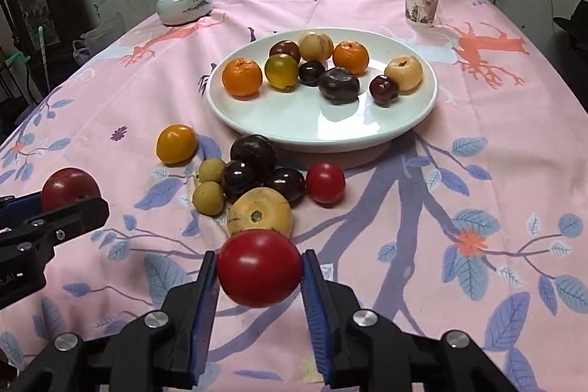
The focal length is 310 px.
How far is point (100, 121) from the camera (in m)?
0.40
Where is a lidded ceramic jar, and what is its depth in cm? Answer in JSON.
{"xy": [185, 1], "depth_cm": 60.6}
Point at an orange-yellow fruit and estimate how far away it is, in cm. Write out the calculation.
Location: (176, 144)
Opposite edges: (155, 145), (198, 145)
Apparent size = 198 - 155 = 43 px
True size: about 4.3 cm
Distance = focal length * true size / apparent size = 310 * 4.3 / 43 = 31.0 cm
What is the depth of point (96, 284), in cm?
21.9
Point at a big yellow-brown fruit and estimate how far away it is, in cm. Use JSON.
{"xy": [260, 213], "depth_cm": 21.2}
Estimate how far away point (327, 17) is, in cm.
52.6
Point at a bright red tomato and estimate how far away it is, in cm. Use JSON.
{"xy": [259, 269], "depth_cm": 10.5}
